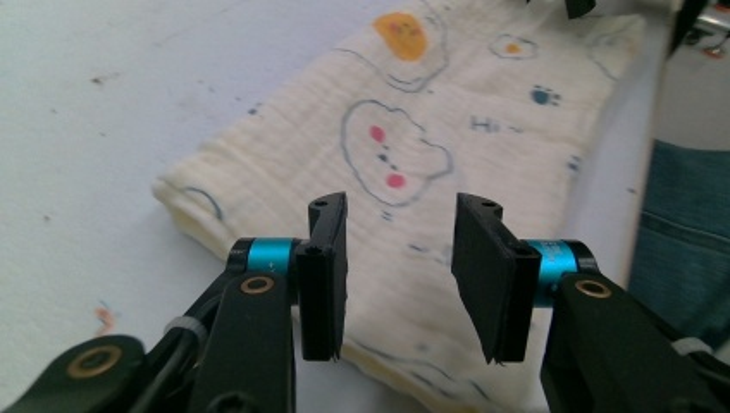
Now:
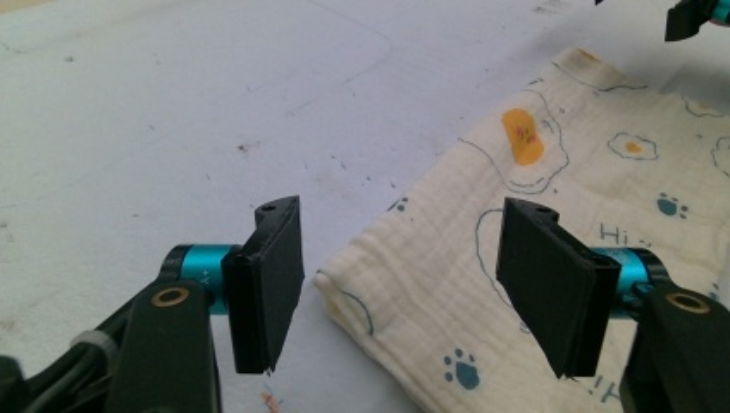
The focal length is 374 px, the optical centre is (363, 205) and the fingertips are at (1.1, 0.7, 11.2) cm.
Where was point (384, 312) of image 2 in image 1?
[234, 195]
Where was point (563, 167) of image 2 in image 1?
[442, 70]
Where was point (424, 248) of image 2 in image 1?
[277, 140]
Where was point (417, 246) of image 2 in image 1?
[268, 139]
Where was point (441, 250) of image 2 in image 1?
[299, 142]
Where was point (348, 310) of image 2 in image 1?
[188, 202]
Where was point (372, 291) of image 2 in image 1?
[216, 179]
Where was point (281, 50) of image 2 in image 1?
out of view
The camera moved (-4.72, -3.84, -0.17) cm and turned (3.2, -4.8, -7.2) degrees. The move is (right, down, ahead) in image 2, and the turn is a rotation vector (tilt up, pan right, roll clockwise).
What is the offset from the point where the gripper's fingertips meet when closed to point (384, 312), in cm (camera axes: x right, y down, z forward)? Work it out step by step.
In image 1: (234, 195)
Lens distortion: small
Corrected for the turn = (234, 195) rotated by (-3.2, 4.8, 7.2) degrees = (269, 202)
Shift in x = 269 - 384 = -115 px
Pixels from centre = 269 - 363 = -94 px
Depth = (focal length * move right - pixels from centre * move ahead) / shift = (374 * (-4.72) - (-94) * (-0.17)) / (-115) = (-1765.28 - 15.98) / (-115) = -1781.26 / (-115) = 15.5 cm
Right of the camera = (x - centre x) * depth / focal length = (384 - 363) * 15.5 / 374 = 0.9 cm
Down from the camera = (y - centre y) * depth / focal length = (312 - 205) * 15.5 / 374 = 4.4 cm
Offset = (right, down, depth) - fingertips = (0.9, 4.4, 15.5) - (1.1, 0.7, 11.2) = (-0.2, 3.7, 4.3) cm
Between the fingers? no
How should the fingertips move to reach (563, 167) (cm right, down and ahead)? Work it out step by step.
In image 1: (442, 70)
Lens distortion: small
Corrected for the turn = (442, 70) rotated by (-3.2, 4.8, 7.2) degrees = (489, 103)
Shift in x = 489 - 563 = -74 px
Pixels from centre = 489 - 363 = 126 px
Depth = (focal length * move right - pixels from centre * move ahead) / shift = (374 * (-4.72) - 126 * (-0.17)) / (-74) = (-1765.28 - (-21.42)) / (-74) = -1743.86 / (-74) = 23.6 cm
Right of the camera: about 12.8 cm
Down from the camera: about -2.4 cm
Offset = (right, down, depth) - fingertips = (12.8, -2.4, 23.6) - (1.1, 0.7, 11.2) = (11.7, -3.1, 12.4) cm
Between the fingers? no
